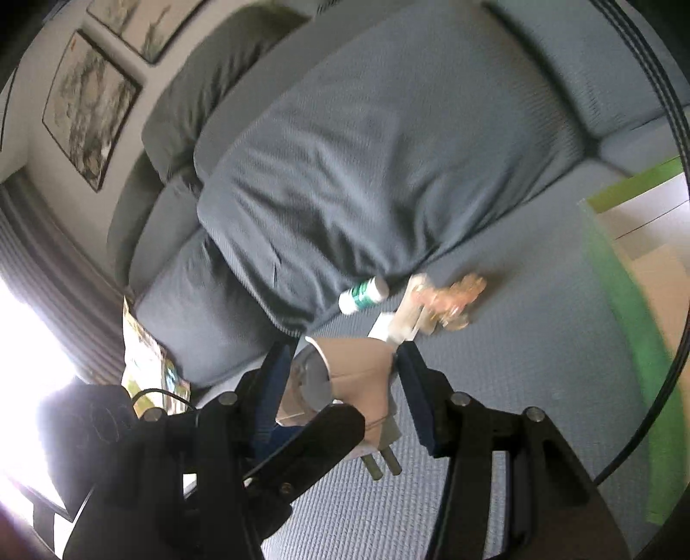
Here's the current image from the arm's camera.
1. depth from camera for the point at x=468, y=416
Approximately 2.6 inches.
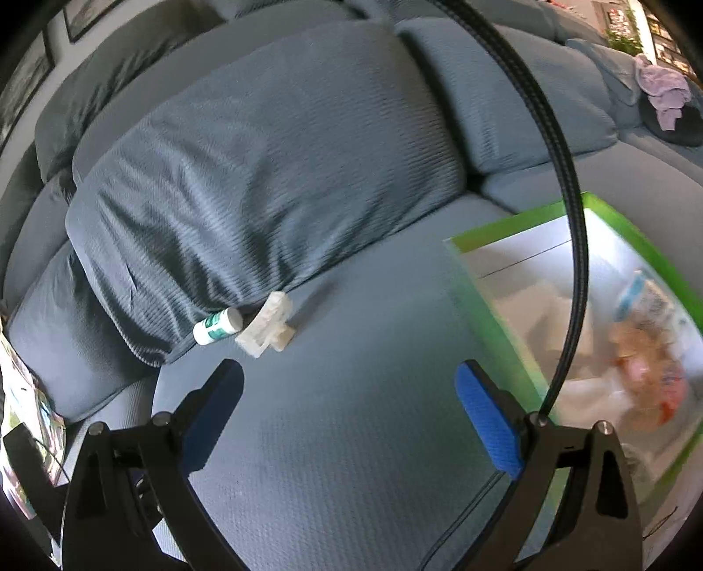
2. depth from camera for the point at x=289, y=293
Approximately 15.3 inches.
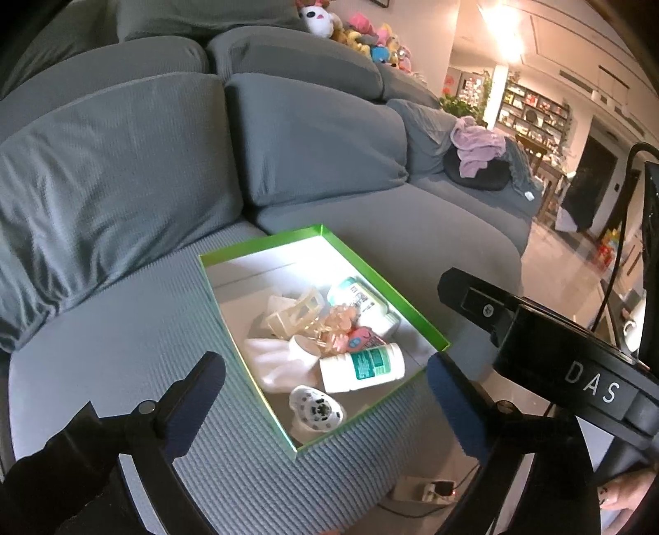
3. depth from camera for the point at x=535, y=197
Approximately 33.5 inches.
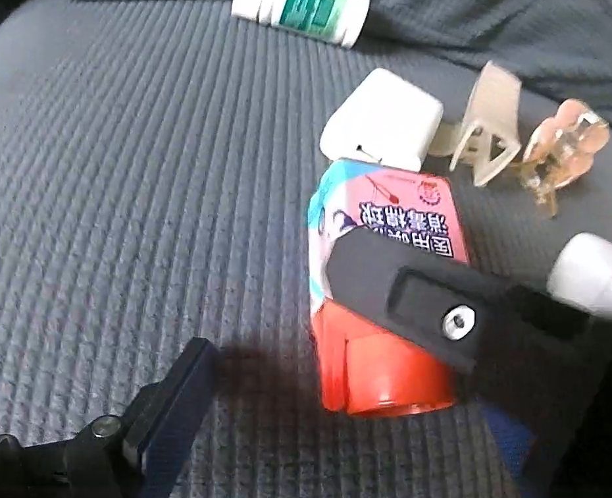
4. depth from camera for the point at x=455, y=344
Approximately 2.7 inches.
